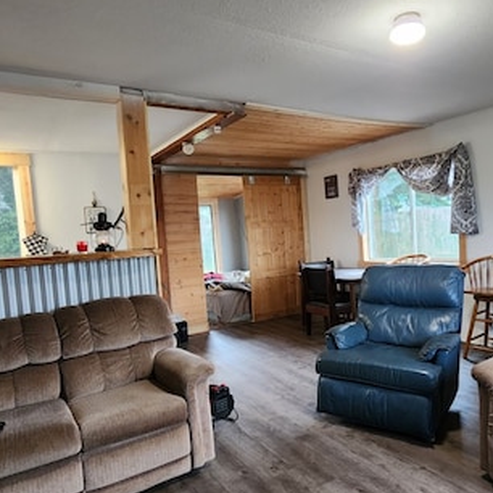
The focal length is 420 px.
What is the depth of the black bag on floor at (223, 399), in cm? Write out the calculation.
Edges: (220, 383), (224, 420)
Actual size: about 27.2 cm
Apparent size = sqrt((224 - 220)^2 + (420 - 383)^2) = 37 px
Depth = focal length * actual size / apparent size = 420 * 27.2 / 37 = 308.8 cm
